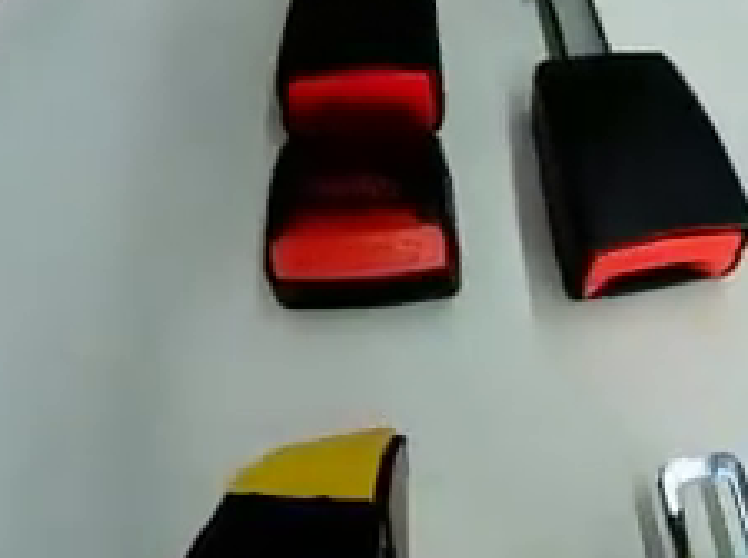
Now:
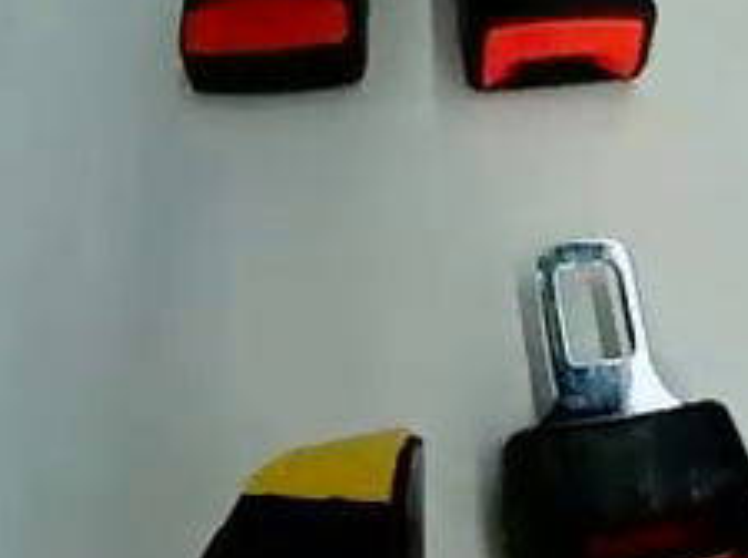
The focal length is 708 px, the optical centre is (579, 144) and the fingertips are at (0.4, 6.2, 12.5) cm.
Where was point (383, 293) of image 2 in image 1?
[505, 516]
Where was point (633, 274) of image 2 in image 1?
[743, 481]
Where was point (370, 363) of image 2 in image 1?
out of view
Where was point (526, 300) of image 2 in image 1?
[645, 514]
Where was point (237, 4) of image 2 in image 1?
[326, 227]
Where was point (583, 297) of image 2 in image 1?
[697, 504]
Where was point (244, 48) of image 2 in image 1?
[339, 274]
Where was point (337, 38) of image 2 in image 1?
[436, 263]
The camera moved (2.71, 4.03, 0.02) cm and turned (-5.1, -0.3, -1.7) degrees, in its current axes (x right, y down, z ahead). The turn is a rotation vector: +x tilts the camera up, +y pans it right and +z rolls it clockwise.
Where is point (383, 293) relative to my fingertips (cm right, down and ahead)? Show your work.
Same point in image 1: (505, 516)
Lens distortion: too large to triangulate
Depth by eye ≈ 16.2 cm
Right of the camera ≈ -4.7 cm
Down from the camera ≈ 3.6 cm
From the fingertips = (right, down, depth) − fingertips = (-4.7, 3.6, 16.2) − (0.4, 6.2, 12.5) = (-5.1, -2.6, 3.7) cm
Between the fingers? no
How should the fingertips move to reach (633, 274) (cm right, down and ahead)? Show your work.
Same point in image 1: (743, 481)
Lens distortion: too large to triangulate
Depth by eye ≈ 17.4 cm
Right of the camera = (x − centre x) × depth ÷ focal length = (633 − 579) × 17.4 ÷ 708 = 1.3 cm
Down from the camera = (y − centre y) × depth ÷ focal length = (274 − 144) × 17.4 ÷ 708 = 3.2 cm
From the fingertips = (right, down, depth) − fingertips = (1.3, 3.2, 17.4) − (0.4, 6.2, 12.5) = (0.9, -3.0, 4.9) cm
Between the fingers? no
